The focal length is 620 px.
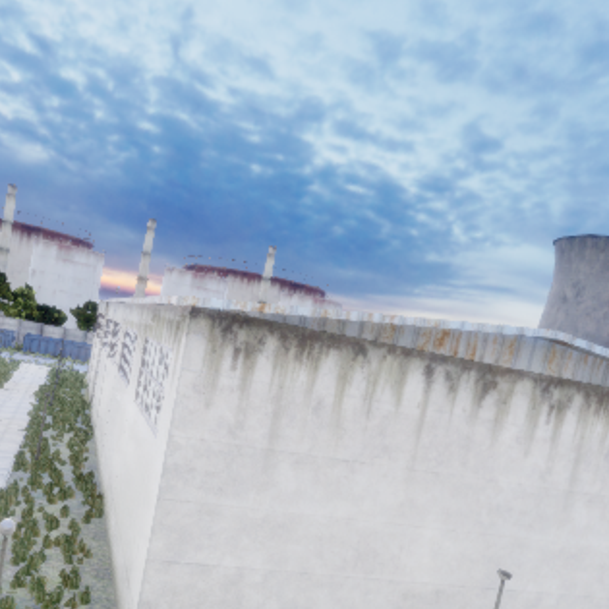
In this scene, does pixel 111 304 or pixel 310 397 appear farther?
pixel 111 304

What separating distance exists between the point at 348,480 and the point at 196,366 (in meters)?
4.37

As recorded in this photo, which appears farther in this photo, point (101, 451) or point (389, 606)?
point (101, 451)

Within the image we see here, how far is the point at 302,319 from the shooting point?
1327 cm

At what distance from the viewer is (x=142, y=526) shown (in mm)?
13202

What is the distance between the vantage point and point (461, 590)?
14.8 m

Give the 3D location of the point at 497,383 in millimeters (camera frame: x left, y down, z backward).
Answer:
(-4454, 2002, -15008)

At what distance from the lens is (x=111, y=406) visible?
86.8 feet

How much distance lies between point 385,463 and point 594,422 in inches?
225

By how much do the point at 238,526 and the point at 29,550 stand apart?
8399mm

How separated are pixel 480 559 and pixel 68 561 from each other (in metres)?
11.4

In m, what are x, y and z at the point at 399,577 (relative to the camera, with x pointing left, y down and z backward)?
(-2.21, 6.51, -14.16)

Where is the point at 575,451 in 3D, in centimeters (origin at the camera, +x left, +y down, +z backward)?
(-663, 379, -1584)

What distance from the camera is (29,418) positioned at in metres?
35.2

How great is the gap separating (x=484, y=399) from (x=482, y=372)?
647 millimetres

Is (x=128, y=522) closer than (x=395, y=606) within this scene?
No

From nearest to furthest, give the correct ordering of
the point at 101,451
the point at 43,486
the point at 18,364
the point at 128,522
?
the point at 128,522
the point at 43,486
the point at 101,451
the point at 18,364

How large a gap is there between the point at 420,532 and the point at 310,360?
5.02m

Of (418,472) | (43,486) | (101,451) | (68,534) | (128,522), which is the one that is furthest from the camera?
(101,451)

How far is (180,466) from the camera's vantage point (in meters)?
12.3

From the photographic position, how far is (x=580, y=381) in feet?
52.6

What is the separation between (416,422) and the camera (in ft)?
46.8

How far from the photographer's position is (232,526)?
12725mm
